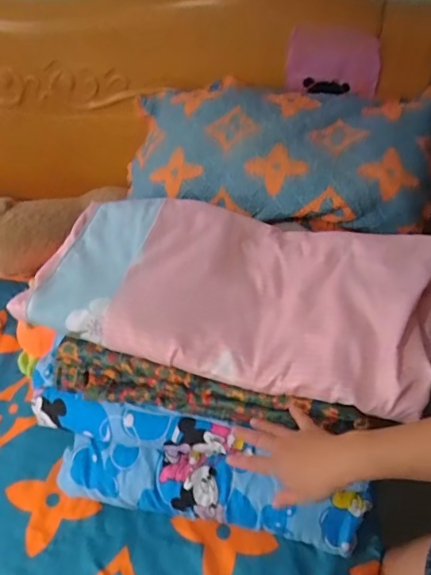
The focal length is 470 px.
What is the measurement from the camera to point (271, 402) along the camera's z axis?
24.92 inches

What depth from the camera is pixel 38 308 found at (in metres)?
0.696

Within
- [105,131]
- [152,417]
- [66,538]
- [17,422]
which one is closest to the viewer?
[152,417]

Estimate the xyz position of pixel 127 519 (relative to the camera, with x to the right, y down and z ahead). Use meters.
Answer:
(-0.152, 0.400, 0.806)

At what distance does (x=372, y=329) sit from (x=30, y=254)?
31.39 inches

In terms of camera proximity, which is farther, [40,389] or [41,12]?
[41,12]

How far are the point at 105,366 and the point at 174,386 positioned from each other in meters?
0.108

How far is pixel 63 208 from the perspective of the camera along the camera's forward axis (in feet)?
3.693

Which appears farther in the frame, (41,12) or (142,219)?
(41,12)

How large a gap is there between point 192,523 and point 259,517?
0.136 metres

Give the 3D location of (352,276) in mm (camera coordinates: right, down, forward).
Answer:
(203, -16, 697)

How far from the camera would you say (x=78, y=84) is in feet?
3.785

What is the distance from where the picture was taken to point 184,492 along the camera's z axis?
0.738 meters

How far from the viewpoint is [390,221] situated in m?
0.853

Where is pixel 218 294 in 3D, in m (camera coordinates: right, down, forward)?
(0.005, 0.011, 0.710)

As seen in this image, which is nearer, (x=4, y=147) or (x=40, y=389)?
(x=40, y=389)

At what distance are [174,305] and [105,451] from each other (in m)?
0.293

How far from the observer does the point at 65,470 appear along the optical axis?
79.8 centimetres

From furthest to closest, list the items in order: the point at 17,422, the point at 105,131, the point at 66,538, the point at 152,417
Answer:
the point at 105,131 → the point at 17,422 → the point at 66,538 → the point at 152,417

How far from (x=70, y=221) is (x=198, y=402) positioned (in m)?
0.623

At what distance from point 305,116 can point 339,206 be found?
0.799 feet

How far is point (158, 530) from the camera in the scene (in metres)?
0.796

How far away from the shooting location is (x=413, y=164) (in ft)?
3.094
